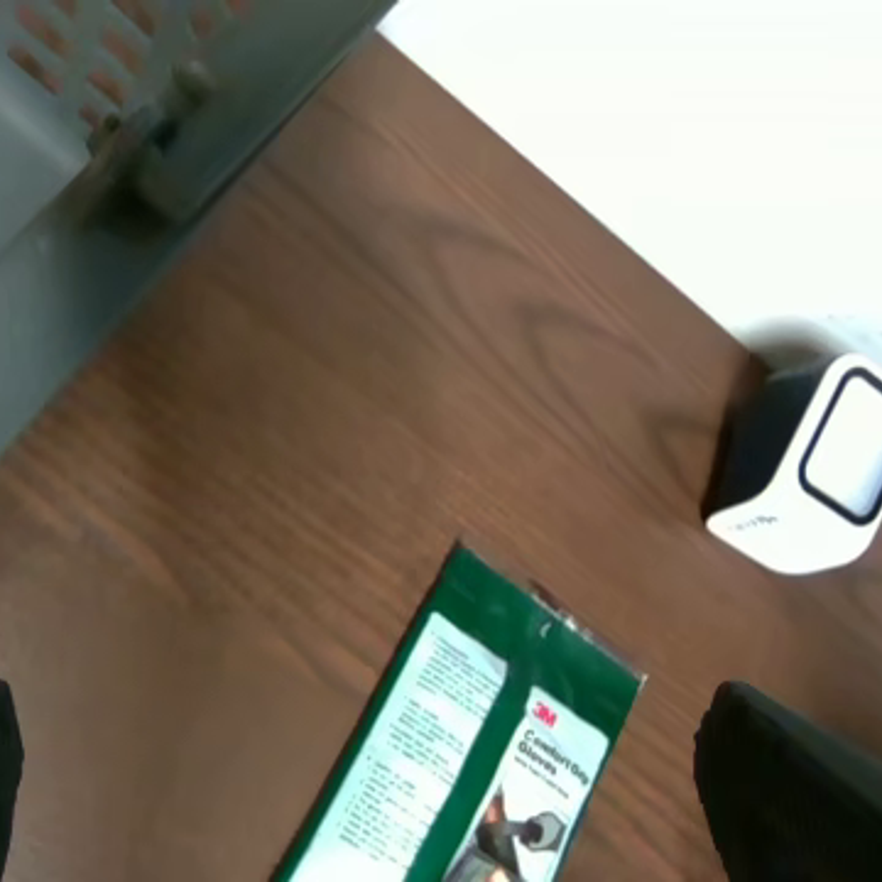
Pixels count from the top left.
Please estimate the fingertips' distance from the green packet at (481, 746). roughly 33.9 centimetres
